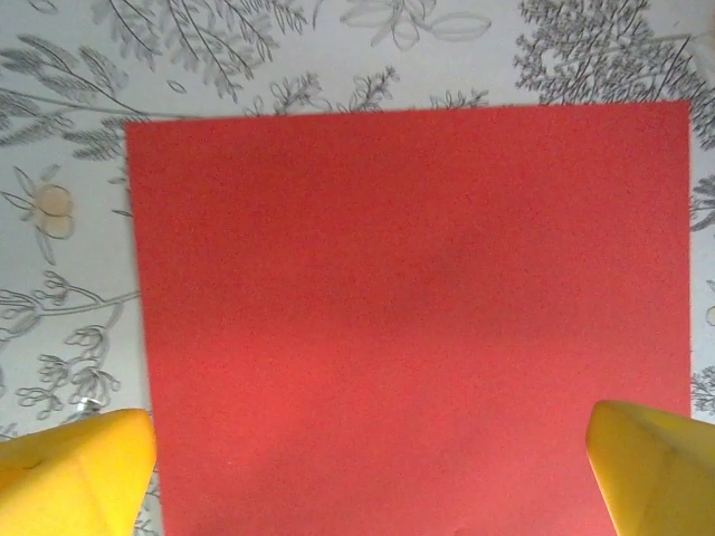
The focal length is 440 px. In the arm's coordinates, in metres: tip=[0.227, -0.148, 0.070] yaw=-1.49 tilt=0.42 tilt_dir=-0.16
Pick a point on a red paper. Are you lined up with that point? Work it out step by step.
Red paper: at (398, 302)
Where the gripper would land: (350, 360)
Offset right in the image ≈ 0.017 m
Offset up in the image ≈ 0.020 m
Image right, in the arm's axes = (cos(yaw), sin(yaw)) = (cos(-1.49), sin(-1.49)) = (0.081, -0.997)
Image up, in the arm's axes = (-sin(yaw), cos(yaw)) = (0.997, 0.081)
Move = offset right × image right + offset up × image up = 0.017 × (0.081, -0.997) + 0.020 × (0.997, 0.081) = (0.021, -0.015) m
Goal = tip + move = (0.227, -0.148) + (0.021, -0.015) = (0.248, -0.163) m
Distance to move = √(0.021² + (-0.015)²) = 0.026 m
Lined up (within 0.02 m)? 0.026 ≥ 0.02, so no
